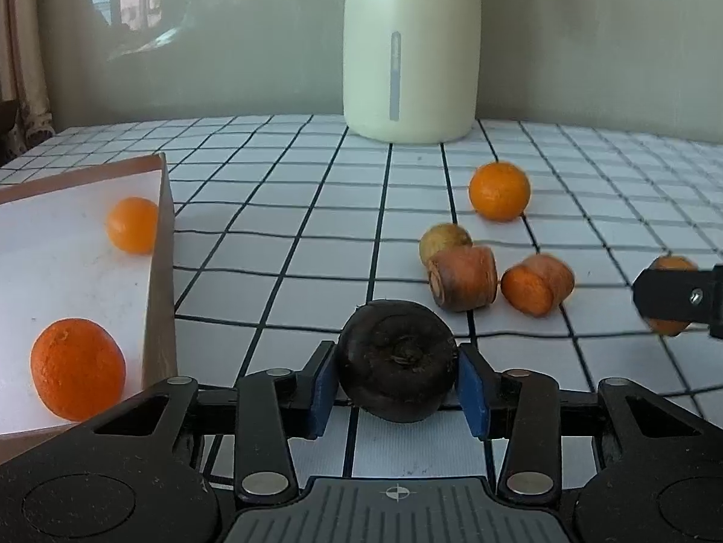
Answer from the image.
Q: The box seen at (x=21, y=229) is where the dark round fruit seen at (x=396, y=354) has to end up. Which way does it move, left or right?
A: Left.
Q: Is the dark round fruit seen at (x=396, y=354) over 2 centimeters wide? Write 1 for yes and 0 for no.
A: 1
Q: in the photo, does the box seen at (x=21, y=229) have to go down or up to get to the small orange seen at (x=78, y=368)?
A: Down.
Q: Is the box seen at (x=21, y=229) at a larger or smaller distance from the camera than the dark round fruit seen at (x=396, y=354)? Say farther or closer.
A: Farther.
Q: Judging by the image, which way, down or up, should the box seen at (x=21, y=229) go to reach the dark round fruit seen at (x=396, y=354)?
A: Down.
